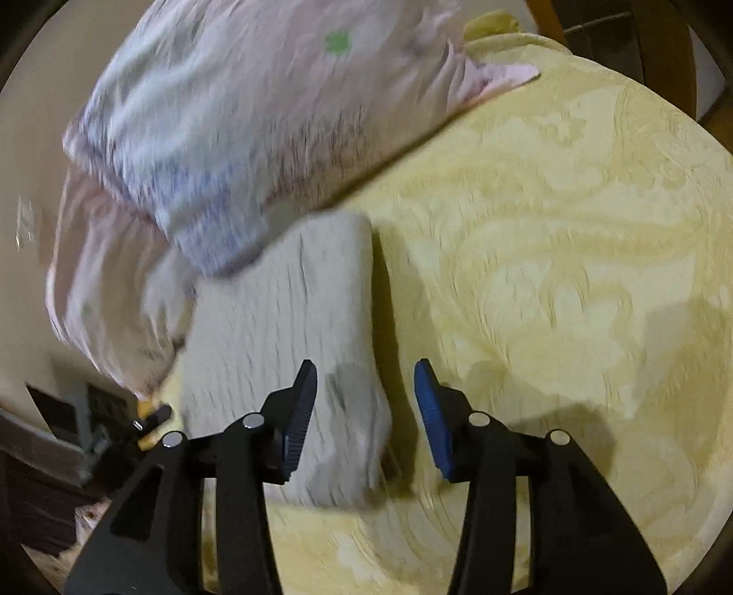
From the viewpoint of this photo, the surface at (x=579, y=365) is 10.8 centimetres away.
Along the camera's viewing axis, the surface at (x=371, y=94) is 19.2 centimetres out.
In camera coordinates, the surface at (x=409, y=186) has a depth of 23.1 centimetres.
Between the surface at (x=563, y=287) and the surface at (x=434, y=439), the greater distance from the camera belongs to the surface at (x=563, y=287).
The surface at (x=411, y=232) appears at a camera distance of 21.1 centimetres.
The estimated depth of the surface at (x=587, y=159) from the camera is 13.4 centimetres.
